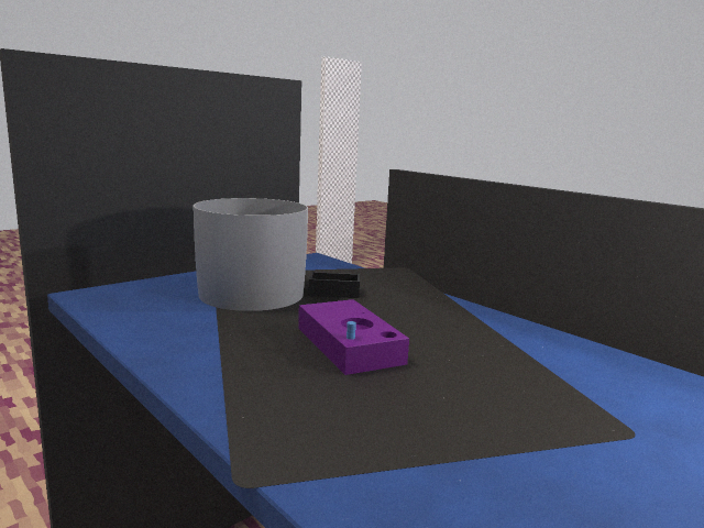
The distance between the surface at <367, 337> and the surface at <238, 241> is 256 mm.
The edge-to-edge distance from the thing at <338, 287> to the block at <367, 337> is 110 mm.
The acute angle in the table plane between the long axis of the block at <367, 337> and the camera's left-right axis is 64°.
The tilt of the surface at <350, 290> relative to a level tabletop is 90°.
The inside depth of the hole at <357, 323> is 9 mm.
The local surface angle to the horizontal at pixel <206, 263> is 88°.
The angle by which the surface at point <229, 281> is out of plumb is 3°.
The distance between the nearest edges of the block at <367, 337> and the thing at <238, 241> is 84 mm.
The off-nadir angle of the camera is 76°.
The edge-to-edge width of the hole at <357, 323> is 41 mm.
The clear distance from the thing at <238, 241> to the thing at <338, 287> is 7 mm.
